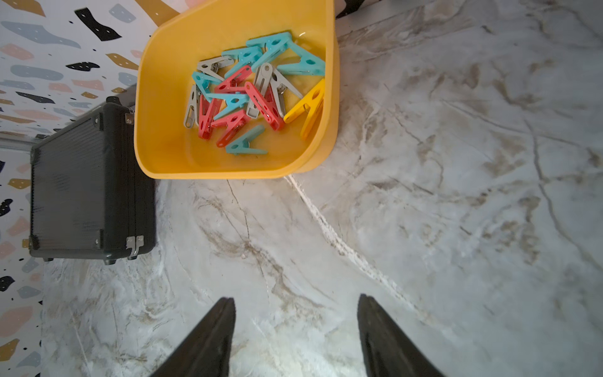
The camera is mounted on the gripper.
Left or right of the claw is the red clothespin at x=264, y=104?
Left
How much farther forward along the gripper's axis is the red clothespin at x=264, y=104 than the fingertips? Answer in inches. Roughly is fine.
~7 inches
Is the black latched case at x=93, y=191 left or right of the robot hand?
Left
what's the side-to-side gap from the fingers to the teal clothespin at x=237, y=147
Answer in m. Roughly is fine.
0.07 metres left
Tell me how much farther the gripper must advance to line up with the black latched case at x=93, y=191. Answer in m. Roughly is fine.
~0.20 metres
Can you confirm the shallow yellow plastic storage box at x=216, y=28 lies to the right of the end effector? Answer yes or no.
No
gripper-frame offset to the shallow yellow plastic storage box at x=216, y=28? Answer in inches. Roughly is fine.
4 inches left, then 5 inches up, then 9 inches forward
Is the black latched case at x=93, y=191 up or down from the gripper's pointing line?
Down
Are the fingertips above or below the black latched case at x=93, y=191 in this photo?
Below
